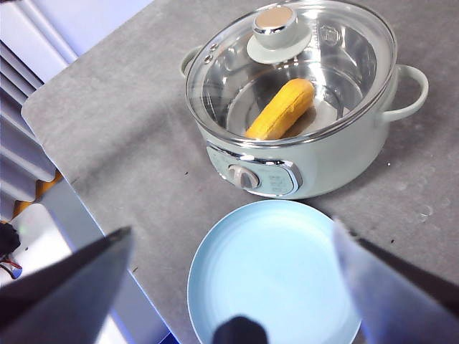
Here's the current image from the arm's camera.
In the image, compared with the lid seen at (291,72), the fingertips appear lower.
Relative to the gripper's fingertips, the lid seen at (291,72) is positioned 3.3 in right, 1.4 in up and 14.9 in forward.
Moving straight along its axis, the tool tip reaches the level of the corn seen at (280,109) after 11.5 in.
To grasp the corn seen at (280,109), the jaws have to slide right.
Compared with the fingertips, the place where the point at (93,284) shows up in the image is lower.
